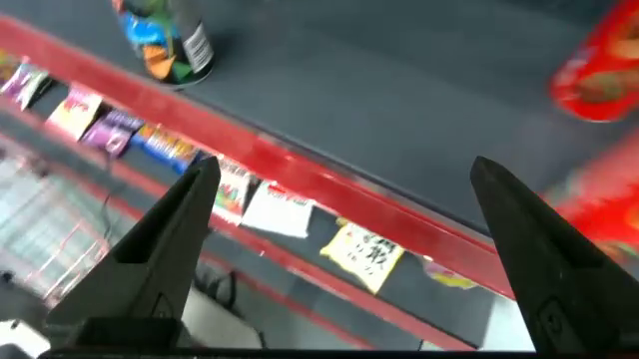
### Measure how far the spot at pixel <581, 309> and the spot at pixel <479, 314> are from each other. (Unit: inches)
~25.8 inches

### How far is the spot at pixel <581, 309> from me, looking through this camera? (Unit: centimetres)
~7.2 centimetres

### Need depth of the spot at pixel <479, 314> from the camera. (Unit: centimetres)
~63.5 centimetres

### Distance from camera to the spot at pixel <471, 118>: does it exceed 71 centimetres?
no

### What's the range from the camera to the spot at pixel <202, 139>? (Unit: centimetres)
~30.8 centimetres

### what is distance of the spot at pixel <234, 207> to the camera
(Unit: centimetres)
~69.1 centimetres

